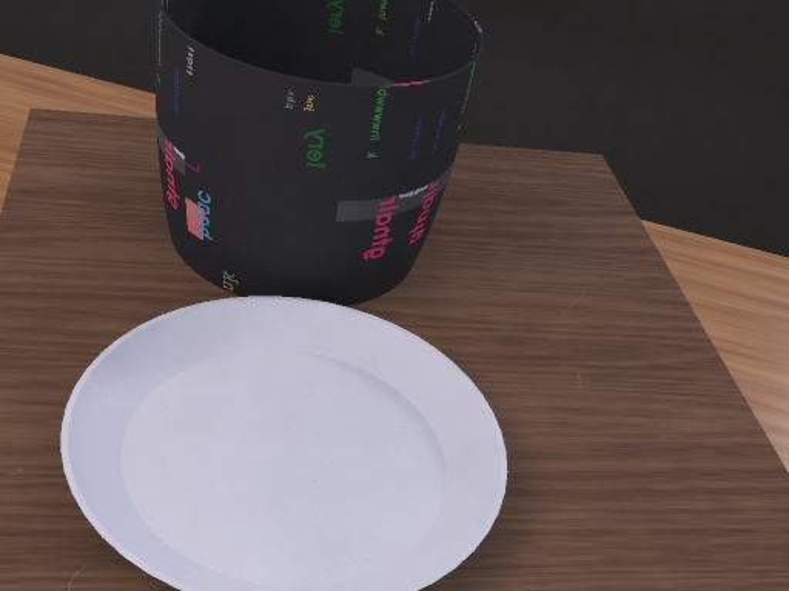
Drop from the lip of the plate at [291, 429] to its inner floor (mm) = 13
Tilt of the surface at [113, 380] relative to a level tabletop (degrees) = 35
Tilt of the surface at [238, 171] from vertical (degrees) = 3
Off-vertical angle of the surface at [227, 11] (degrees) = 1
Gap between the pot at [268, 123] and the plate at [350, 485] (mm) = 11
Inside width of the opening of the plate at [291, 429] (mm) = 159
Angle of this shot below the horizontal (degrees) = 36
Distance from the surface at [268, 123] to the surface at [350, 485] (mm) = 145
